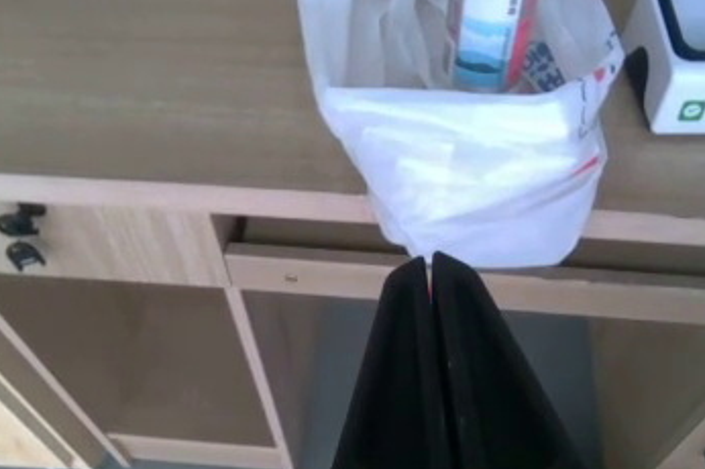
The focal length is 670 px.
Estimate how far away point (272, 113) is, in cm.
48.3
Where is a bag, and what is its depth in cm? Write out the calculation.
Pixel: (469, 153)
Edges: (316, 97), (602, 97)
Span in pixels = 602 - 316 = 286 px
Actual span ≈ 16.1 cm
Distance from the camera = focal length * actual span / span in pixels = 670 * 16.1 / 286 = 37.7 cm
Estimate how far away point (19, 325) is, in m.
0.70
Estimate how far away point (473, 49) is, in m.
0.40
